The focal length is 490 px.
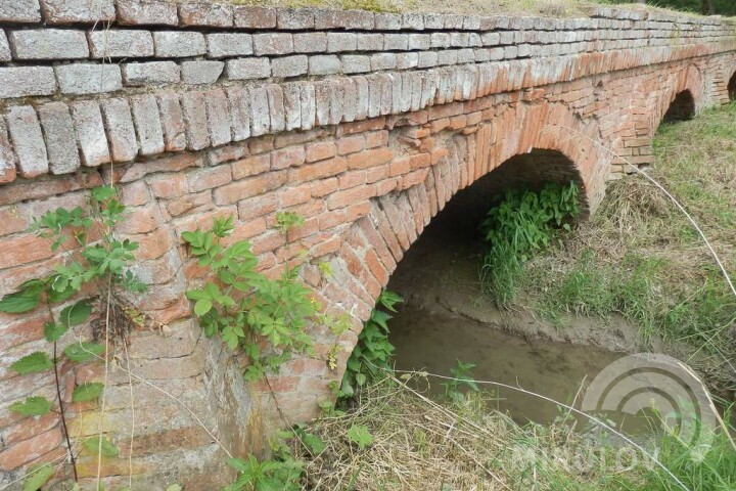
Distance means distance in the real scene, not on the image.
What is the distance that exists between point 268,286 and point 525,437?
2.17m

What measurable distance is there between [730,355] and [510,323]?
2.05 meters

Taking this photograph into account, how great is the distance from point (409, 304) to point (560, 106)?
121 inches

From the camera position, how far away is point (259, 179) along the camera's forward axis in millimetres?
2127

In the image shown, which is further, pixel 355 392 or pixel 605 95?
pixel 605 95

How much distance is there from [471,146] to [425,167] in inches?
20.6

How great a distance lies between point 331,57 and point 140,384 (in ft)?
5.28

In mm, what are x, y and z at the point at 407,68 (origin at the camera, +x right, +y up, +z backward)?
(210, 948, -2598)

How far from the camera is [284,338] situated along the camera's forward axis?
2.18m

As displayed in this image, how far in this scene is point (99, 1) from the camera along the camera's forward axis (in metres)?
1.50

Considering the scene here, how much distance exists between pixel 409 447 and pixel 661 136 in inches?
289

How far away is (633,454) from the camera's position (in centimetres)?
311

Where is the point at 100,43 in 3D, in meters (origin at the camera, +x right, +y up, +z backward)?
(-0.84, 0.64, -1.53)

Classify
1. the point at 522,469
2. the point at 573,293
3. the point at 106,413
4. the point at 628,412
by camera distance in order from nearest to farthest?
the point at 106,413, the point at 522,469, the point at 628,412, the point at 573,293

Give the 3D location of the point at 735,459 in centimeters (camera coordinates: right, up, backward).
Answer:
(191, -111, -252)

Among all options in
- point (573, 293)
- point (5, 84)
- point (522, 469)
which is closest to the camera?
point (5, 84)

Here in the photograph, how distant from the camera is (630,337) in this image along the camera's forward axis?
16.8 ft

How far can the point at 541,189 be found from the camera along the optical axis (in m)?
5.75

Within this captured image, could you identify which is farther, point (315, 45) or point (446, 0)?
point (446, 0)

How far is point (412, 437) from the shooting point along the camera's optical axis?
9.92ft

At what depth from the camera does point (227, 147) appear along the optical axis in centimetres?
195

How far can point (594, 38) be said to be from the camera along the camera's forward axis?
14.2 ft
